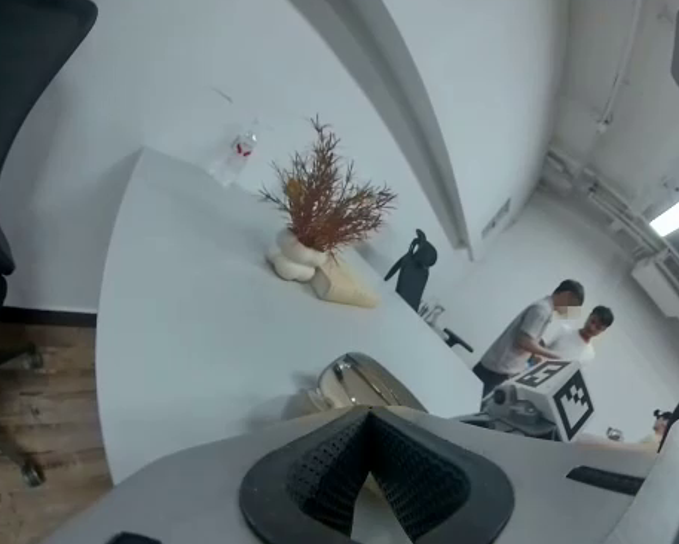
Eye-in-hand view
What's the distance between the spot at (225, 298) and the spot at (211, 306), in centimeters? 3.0 centimeters.
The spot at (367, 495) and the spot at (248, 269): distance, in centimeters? 36.3 centimeters.
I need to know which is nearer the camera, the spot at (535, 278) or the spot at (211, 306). The spot at (211, 306).
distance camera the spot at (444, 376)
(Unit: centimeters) 54.1 centimeters.
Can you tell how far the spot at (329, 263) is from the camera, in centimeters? 53.6 centimeters.
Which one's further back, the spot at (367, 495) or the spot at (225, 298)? The spot at (225, 298).
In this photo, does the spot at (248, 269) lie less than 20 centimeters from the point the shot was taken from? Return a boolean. False
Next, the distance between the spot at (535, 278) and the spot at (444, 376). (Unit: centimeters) 299.5 centimeters.
